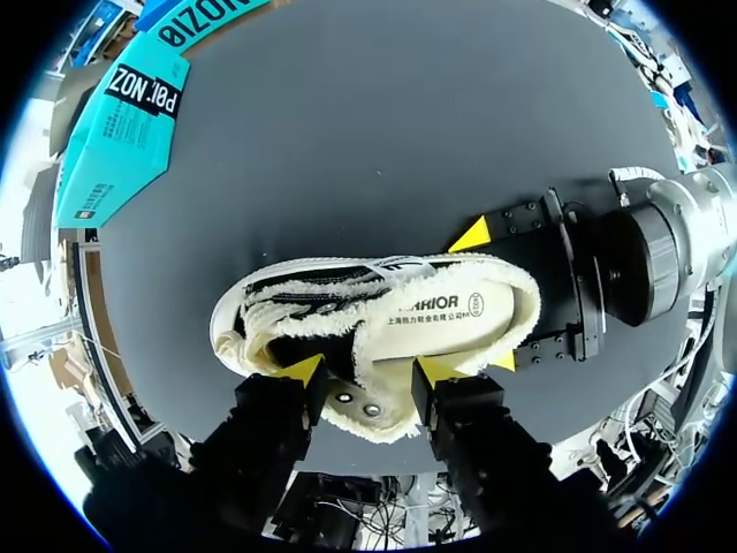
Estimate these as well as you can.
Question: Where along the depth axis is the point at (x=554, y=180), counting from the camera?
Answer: 16 cm.

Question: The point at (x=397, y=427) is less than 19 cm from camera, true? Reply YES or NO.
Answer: YES.

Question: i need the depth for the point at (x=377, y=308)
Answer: 11 cm.

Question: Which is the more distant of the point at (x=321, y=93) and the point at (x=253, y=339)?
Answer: The point at (x=321, y=93).

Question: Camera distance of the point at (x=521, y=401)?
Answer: 19 cm.

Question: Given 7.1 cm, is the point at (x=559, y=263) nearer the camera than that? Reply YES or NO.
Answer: NO.

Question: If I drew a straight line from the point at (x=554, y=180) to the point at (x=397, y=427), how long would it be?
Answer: 23 cm.

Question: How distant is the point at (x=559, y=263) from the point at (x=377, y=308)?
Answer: 18 cm.

